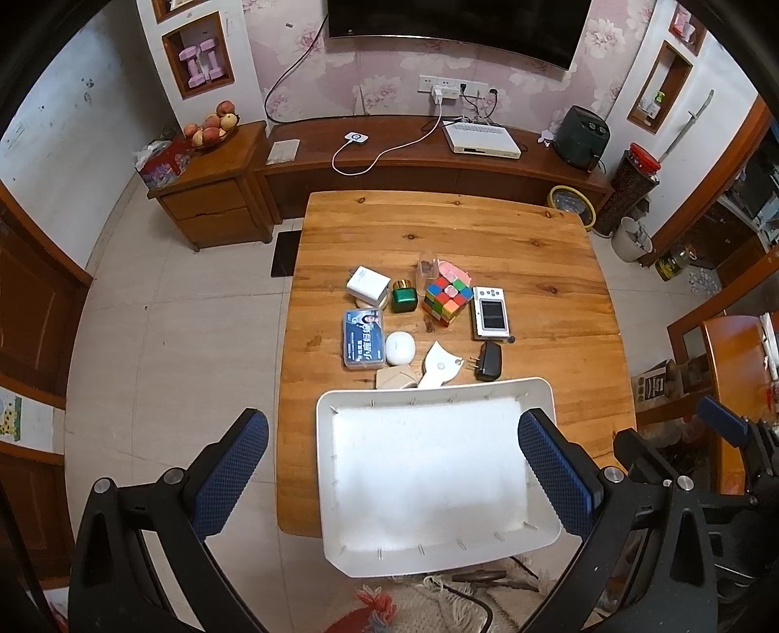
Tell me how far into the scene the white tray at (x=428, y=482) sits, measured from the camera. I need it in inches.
~15.1 in.

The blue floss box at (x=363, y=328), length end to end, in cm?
~8.8 cm.

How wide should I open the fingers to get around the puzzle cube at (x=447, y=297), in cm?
~6.0 cm.

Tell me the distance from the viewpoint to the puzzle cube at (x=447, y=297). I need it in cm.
~43.8 cm.

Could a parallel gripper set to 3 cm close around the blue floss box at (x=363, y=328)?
Nope.

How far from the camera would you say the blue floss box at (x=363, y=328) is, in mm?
~436 mm.

